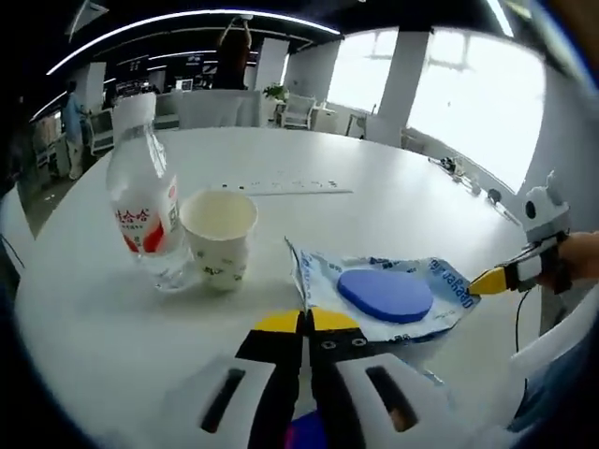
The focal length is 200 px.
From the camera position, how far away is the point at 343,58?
302.8cm

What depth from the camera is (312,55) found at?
3900 mm

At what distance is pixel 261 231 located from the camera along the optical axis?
0.869ft

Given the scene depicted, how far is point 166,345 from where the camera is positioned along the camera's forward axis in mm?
116

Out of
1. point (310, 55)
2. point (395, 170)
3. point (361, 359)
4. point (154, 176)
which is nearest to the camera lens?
point (361, 359)

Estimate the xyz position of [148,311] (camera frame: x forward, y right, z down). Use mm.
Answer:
(133, -155, 88)

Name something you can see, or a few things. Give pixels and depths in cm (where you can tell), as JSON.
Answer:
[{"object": "large white round table", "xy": [392, 187], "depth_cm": 50.7}, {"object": "white paper cup", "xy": [218, 236]}]

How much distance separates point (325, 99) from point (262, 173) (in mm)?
4349

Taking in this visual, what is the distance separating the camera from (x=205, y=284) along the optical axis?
18.0cm

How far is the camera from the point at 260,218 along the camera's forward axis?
28.7 cm

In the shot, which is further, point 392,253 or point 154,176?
point 392,253

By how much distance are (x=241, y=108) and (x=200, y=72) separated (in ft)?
8.059

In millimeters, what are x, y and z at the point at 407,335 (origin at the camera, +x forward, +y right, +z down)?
(121, 80, 88)

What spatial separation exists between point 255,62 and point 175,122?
397.0 centimetres

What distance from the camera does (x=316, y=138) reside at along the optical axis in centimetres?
80.0

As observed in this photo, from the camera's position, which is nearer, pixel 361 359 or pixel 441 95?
pixel 361 359

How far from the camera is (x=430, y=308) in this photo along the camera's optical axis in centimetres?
15.0

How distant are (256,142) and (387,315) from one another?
2.035 ft
